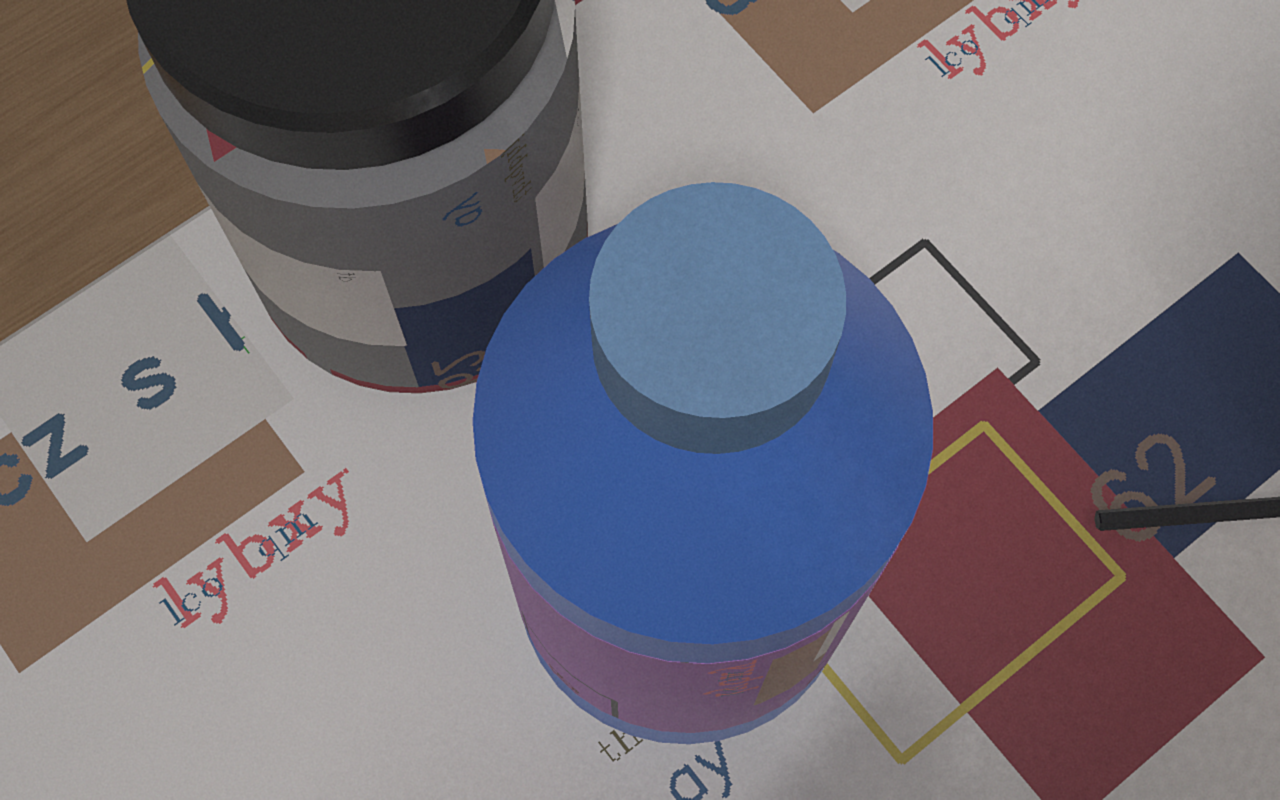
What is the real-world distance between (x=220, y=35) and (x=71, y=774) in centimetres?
14.8

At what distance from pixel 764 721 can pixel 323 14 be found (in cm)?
15.1

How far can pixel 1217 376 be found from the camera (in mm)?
327

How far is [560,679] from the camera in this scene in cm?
29.1

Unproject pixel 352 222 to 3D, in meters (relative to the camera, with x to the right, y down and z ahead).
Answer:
(-0.045, -0.028, 0.247)

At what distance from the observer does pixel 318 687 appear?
304 mm

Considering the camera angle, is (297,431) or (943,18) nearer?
(297,431)

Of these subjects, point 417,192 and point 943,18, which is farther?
point 943,18

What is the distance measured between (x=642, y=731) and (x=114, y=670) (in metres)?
0.103

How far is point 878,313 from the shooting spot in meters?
0.222

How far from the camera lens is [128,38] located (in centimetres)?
110.4

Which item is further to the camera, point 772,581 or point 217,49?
point 217,49

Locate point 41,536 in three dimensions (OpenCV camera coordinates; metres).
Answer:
(-0.118, 0.027, 0.314)

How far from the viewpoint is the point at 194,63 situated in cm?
22.8

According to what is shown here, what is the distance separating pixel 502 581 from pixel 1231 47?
200 mm

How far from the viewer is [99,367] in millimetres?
326

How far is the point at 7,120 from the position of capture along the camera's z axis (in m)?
1.081
